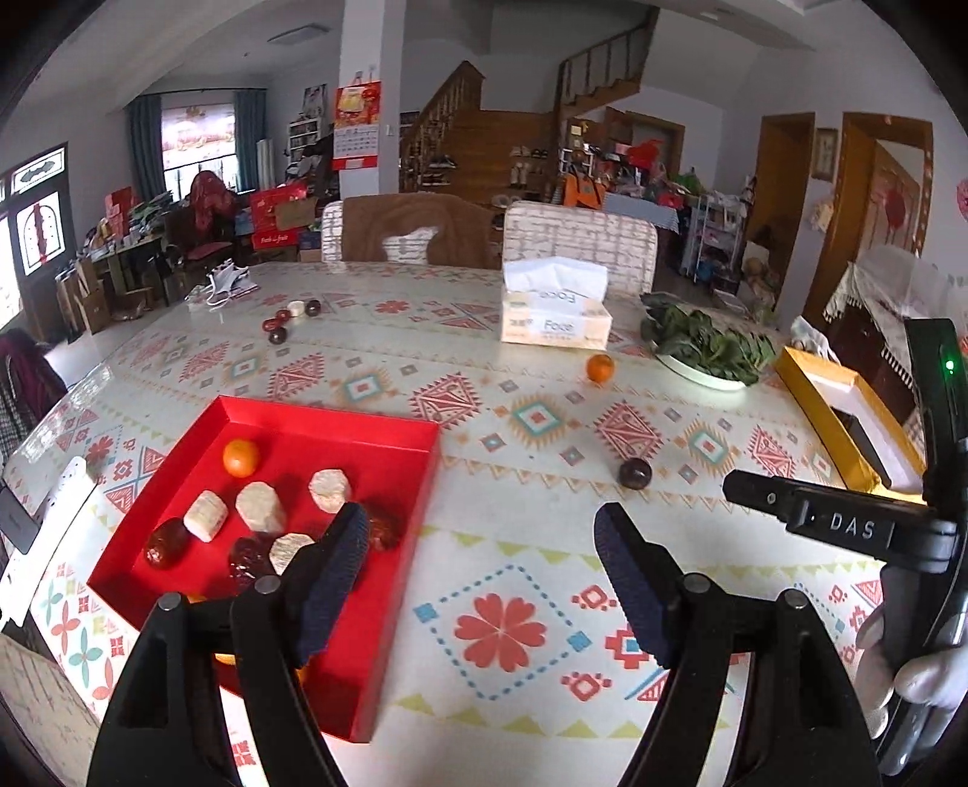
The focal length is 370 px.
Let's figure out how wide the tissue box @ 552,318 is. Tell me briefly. About 2.8 inches, judging by the image.
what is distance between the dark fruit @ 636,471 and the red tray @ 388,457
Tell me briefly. roughly 8.0 inches
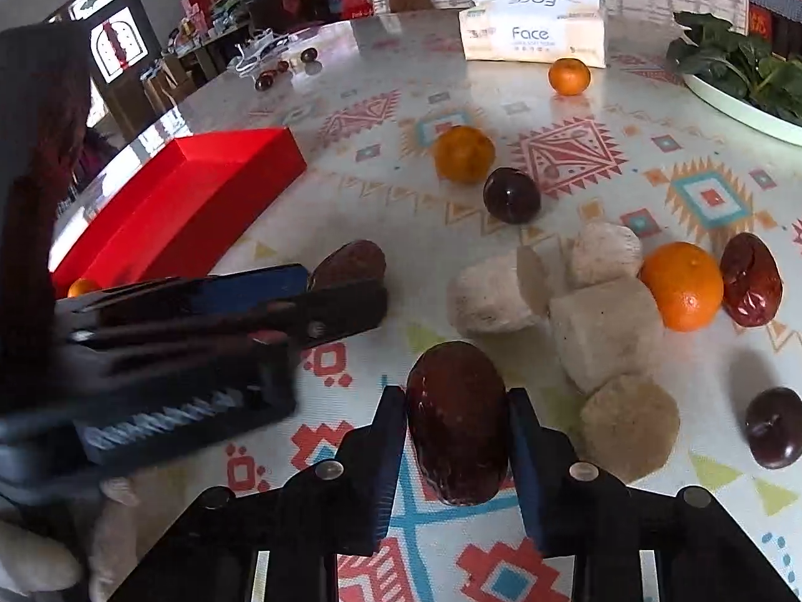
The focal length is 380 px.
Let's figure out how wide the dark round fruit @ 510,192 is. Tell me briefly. About 1.1 inches, judging by the image.
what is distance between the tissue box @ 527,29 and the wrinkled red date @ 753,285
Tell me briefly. roughly 11.6 inches
